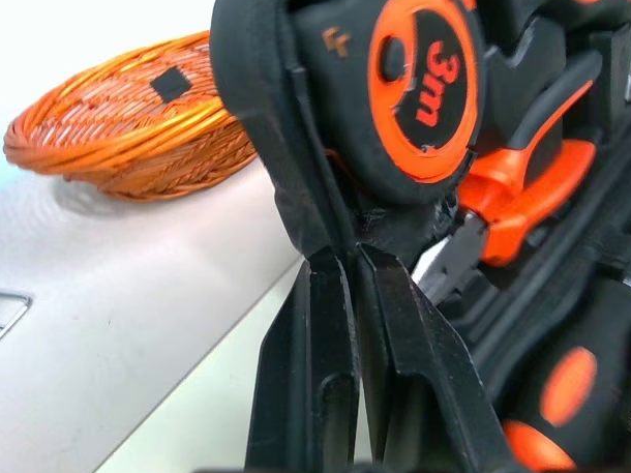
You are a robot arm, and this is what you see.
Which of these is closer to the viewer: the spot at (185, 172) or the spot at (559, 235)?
the spot at (559, 235)

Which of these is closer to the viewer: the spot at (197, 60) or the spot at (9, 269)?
the spot at (9, 269)

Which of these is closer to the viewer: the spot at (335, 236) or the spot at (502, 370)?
the spot at (335, 236)

